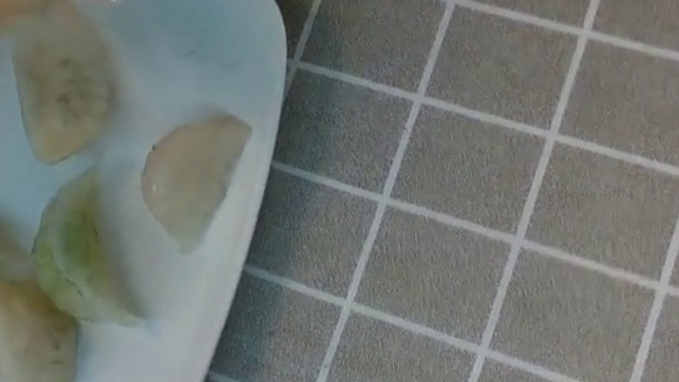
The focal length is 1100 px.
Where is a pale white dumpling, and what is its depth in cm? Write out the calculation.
Position in the image: (192, 159)
Edges: (165, 229), (210, 116)
Size in the image = sqrt((210 - 165)^2 + (229 - 116)^2) = 122 px
Physical size: about 4.2 cm
Depth = focal length * physical size / size in the image = 1100 * 4.2 / 122 = 37.9 cm
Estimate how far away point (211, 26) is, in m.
0.390
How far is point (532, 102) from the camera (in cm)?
37.9
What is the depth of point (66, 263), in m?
0.363
